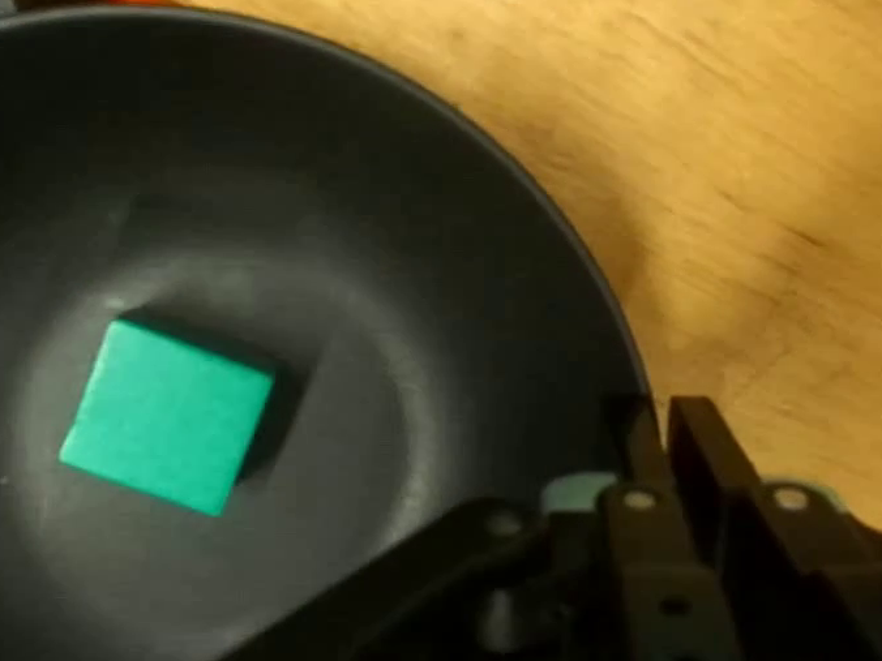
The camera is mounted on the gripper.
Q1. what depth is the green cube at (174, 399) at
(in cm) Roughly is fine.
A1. 20 centimeters

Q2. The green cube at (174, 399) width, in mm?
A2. 34 millimeters

